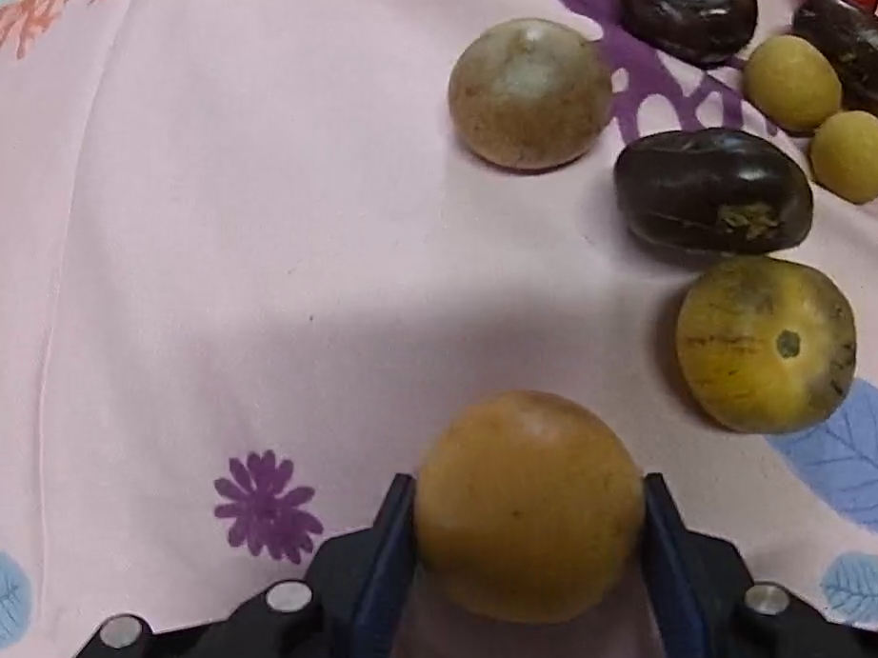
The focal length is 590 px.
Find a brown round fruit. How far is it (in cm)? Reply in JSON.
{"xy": [528, 491], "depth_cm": 10.0}
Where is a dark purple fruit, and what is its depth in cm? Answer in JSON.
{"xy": [697, 10], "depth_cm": 14.1}
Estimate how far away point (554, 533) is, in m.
0.098
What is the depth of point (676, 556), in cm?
9.2
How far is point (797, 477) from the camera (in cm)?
12.9
